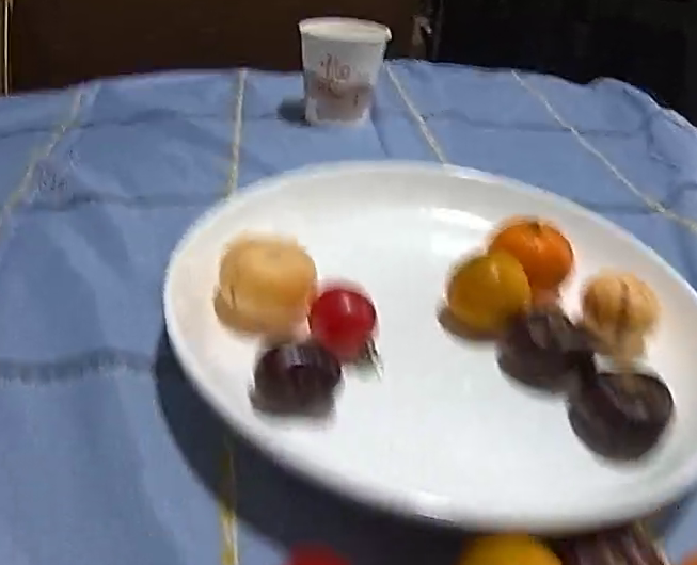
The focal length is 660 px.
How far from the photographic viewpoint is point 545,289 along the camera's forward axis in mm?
314

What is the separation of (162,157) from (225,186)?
0.072 m

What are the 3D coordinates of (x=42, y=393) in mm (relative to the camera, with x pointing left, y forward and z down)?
(134, 261, 42)

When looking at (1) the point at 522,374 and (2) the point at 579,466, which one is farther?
(1) the point at 522,374

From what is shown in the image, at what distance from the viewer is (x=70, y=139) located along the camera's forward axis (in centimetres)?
50.6

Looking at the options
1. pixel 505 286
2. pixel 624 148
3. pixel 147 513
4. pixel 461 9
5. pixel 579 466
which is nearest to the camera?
pixel 147 513

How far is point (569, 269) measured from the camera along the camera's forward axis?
31.6 centimetres

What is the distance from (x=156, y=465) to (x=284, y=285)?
0.091 meters

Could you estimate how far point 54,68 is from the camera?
1.191 meters

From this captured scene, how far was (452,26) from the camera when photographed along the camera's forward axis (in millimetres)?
1276

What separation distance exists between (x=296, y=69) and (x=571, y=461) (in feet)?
3.970

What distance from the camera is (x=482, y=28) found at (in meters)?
1.282

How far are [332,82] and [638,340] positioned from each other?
327 mm

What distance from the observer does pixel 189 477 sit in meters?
0.229

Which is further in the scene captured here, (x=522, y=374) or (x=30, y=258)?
(x=30, y=258)

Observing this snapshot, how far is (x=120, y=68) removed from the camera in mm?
1229

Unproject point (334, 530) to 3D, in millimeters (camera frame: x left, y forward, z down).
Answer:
(6, 215, 85)

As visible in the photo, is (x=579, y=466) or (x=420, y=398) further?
(x=420, y=398)

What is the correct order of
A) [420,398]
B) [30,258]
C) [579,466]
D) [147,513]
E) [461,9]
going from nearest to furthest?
[147,513], [579,466], [420,398], [30,258], [461,9]

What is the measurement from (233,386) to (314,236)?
0.126 meters

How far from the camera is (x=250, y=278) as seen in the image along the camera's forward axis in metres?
0.274

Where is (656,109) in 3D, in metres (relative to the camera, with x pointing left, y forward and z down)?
(-0.325, 0.644, -0.203)

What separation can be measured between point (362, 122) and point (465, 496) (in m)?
0.388
